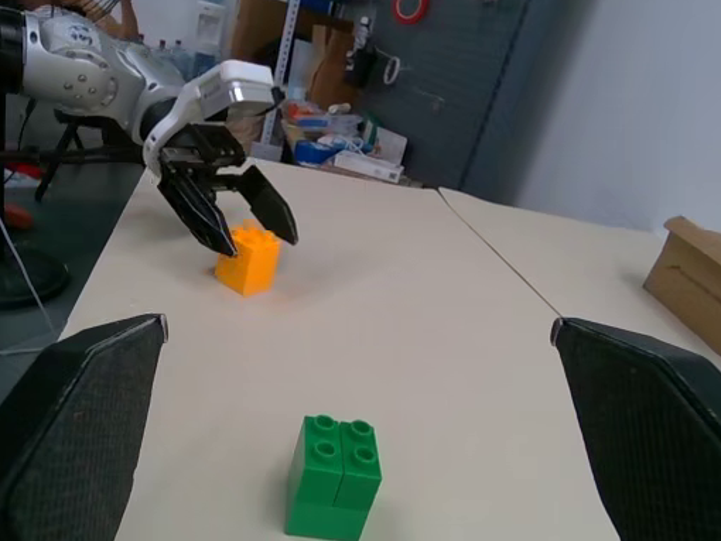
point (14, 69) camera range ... 0.35 metres
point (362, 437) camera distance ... 0.22 metres
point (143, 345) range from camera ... 0.09 metres
